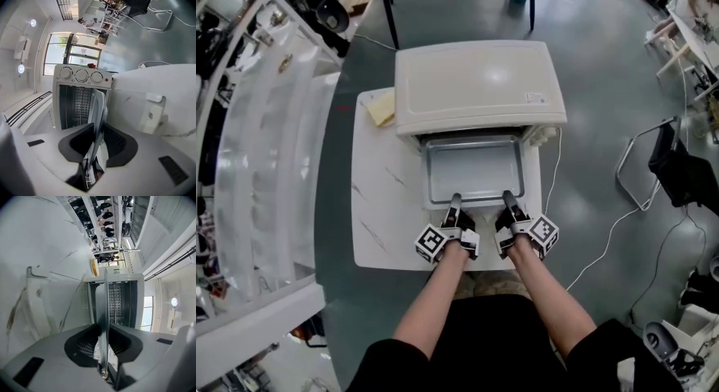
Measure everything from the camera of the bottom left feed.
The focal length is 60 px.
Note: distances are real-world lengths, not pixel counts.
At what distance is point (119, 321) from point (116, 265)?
14.525ft

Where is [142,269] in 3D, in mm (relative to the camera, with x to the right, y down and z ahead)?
(2017, -1110, 2121)

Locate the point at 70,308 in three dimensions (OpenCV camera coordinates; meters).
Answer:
(-0.090, 0.048, 0.179)

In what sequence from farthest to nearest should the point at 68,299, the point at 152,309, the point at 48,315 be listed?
the point at 152,309 → the point at 68,299 → the point at 48,315

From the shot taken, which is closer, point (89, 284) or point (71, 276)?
point (71, 276)

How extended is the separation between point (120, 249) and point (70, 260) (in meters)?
1.55

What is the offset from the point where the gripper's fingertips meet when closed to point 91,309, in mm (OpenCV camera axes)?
(-47, 21, 166)

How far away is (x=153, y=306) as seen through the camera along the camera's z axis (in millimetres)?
3489

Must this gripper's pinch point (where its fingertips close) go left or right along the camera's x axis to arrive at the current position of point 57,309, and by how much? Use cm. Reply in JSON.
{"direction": "left", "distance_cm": 11.6}

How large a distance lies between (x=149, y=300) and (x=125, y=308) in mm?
5046

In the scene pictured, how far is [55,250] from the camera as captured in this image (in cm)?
11.7

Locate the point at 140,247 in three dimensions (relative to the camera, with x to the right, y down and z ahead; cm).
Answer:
(221.9, -249.9, 213.2)

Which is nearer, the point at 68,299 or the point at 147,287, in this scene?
the point at 68,299

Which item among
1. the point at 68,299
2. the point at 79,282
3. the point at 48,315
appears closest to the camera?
the point at 48,315

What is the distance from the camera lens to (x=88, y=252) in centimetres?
34.7

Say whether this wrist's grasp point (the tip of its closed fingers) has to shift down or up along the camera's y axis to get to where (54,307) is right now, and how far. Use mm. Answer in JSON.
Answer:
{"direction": "up", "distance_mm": 25}

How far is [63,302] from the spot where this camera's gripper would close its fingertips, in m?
0.12

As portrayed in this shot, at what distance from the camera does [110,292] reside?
0.49 m

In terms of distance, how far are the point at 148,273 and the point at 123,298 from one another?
9.147 feet

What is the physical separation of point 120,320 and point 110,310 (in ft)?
0.43

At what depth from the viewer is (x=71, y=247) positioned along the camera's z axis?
179mm

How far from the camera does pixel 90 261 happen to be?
389 millimetres

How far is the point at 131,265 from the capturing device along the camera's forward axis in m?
3.93

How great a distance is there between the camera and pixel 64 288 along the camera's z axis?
0.16 metres

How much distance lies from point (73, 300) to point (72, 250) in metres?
0.19

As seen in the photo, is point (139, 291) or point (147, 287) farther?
point (147, 287)

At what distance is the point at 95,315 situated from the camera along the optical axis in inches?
12.12
